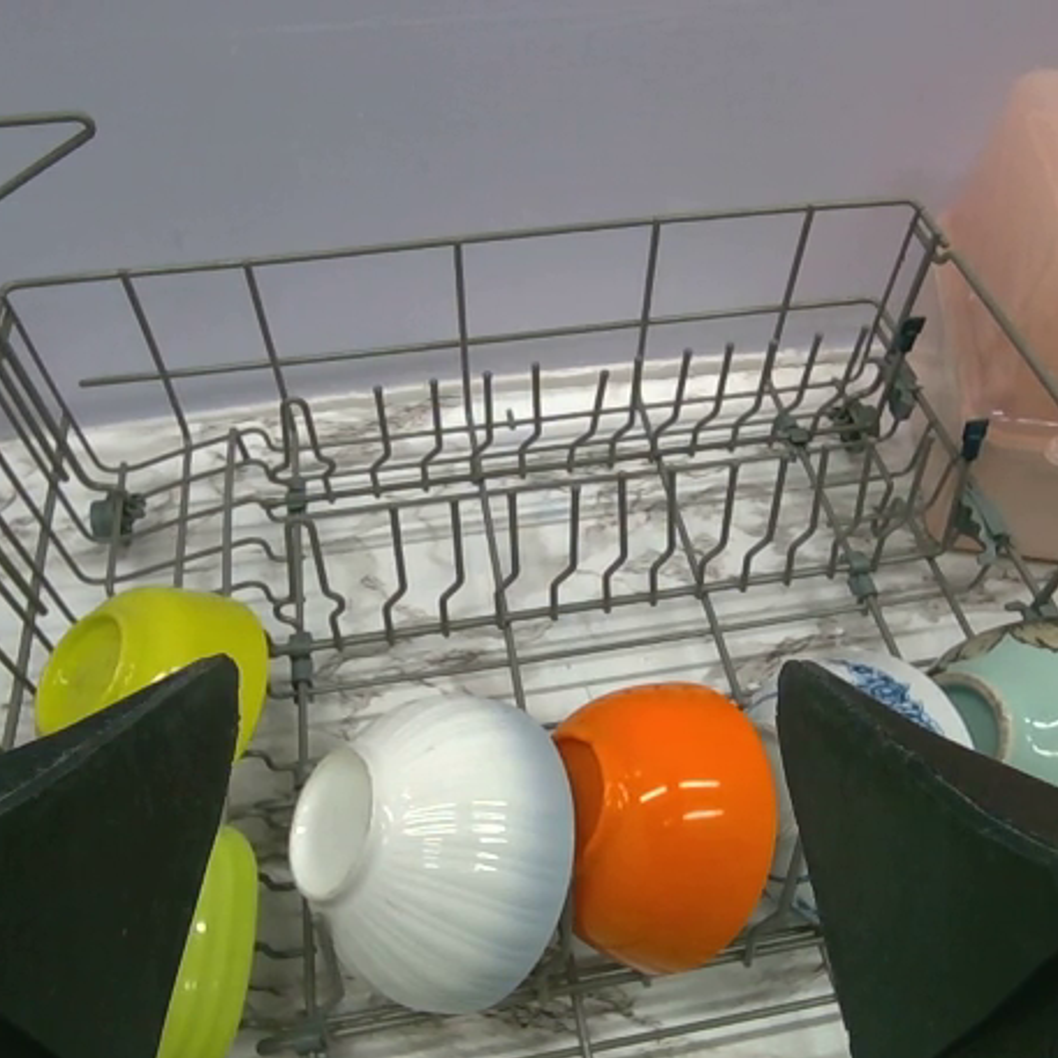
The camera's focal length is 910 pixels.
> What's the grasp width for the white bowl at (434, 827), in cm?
10.2
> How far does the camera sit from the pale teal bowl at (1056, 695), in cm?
34.9
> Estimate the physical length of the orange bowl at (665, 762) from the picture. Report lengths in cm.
10.6
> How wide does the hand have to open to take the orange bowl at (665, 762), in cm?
7.2
